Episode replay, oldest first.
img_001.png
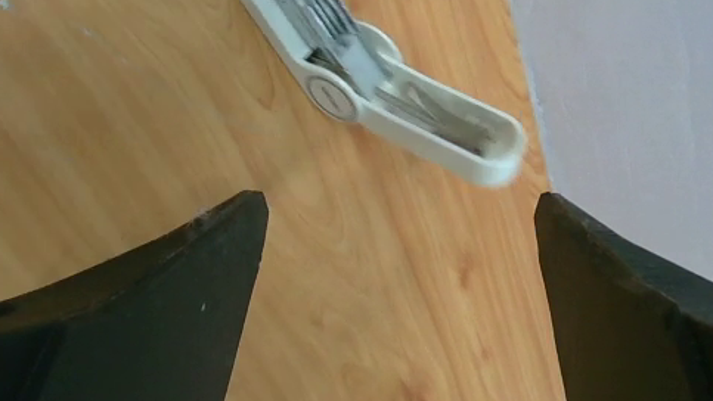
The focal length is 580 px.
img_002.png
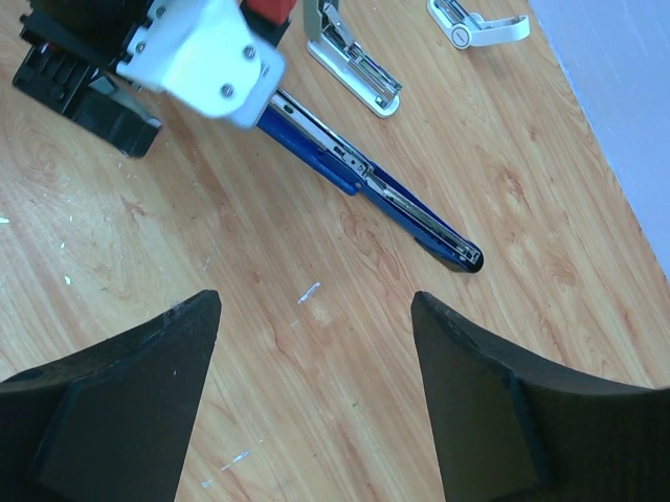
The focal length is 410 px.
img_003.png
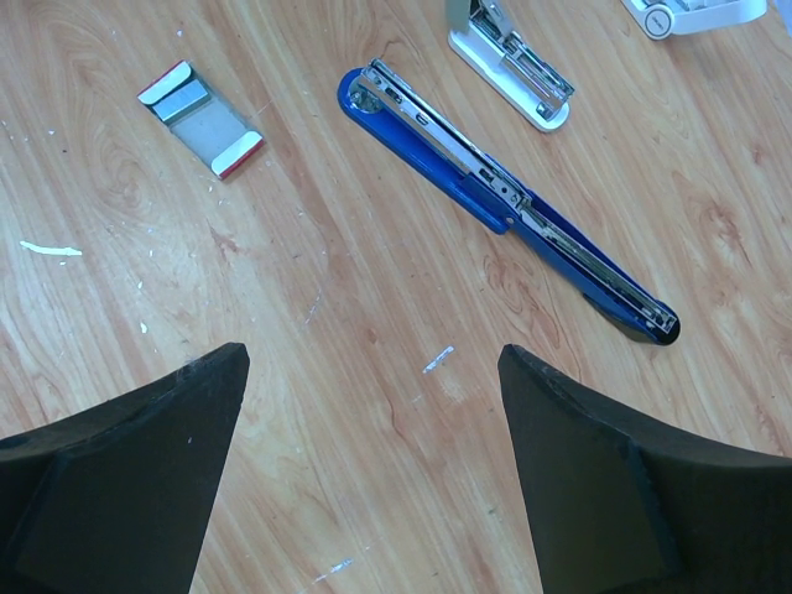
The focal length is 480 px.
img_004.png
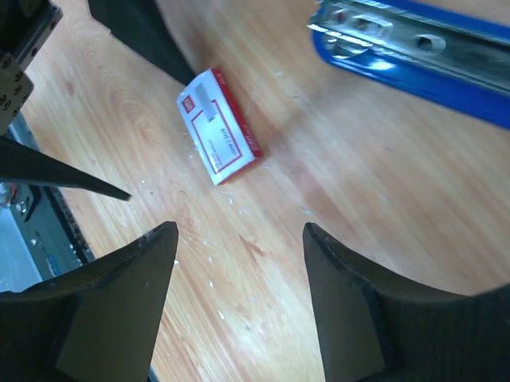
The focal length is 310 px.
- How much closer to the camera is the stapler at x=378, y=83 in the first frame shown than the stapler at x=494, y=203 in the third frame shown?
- 4.7 in
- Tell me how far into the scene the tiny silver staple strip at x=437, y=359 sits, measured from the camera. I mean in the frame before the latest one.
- About 12.8 in
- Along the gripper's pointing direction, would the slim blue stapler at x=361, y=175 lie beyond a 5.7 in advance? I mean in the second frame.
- Yes
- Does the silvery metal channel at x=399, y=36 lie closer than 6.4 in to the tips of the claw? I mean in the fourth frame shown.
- Yes
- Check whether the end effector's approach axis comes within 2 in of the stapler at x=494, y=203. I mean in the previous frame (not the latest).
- No
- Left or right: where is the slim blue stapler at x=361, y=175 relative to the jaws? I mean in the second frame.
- Right
